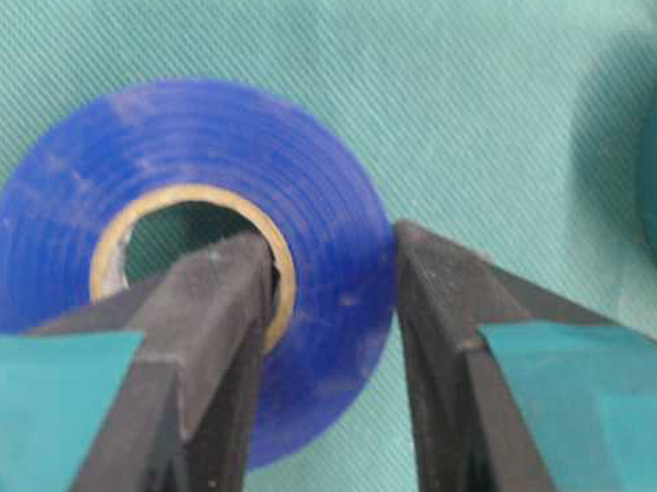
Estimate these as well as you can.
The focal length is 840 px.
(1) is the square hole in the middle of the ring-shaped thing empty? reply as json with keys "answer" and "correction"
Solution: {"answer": "no, a gripper finger reaches into it", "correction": "the hole is round, not square"}
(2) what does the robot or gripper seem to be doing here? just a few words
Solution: grasping a roll of tape
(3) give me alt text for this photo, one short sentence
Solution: a gripper with dark fingertips closes around the side of a blue tape roll on a green fabric-like surface.
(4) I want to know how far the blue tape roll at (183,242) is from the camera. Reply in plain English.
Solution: The z-distance from the camera to the blue tape roll at (183,242) is 16.7cm.
